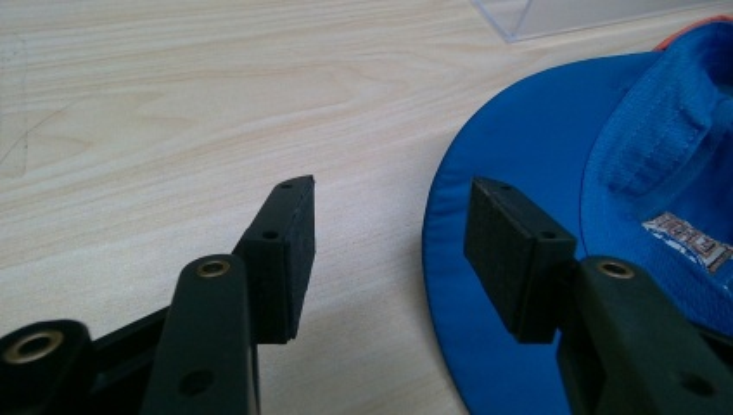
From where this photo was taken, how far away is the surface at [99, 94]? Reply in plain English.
The image puts the surface at [99, 94] at a depth of 16.8cm.
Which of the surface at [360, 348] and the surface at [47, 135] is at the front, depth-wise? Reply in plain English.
Depth-wise, of the surface at [360, 348] and the surface at [47, 135], the nearer is the surface at [360, 348].
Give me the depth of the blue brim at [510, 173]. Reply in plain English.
The estimated depth of the blue brim at [510, 173] from the camera is 13.3cm.
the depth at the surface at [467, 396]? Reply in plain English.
The depth of the surface at [467, 396] is 11.7cm.
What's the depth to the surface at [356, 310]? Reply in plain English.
The distance between the camera and the surface at [356, 310] comes out to 13.0cm.
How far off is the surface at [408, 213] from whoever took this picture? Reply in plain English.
The distance between the camera and the surface at [408, 213] comes out to 15.2cm.
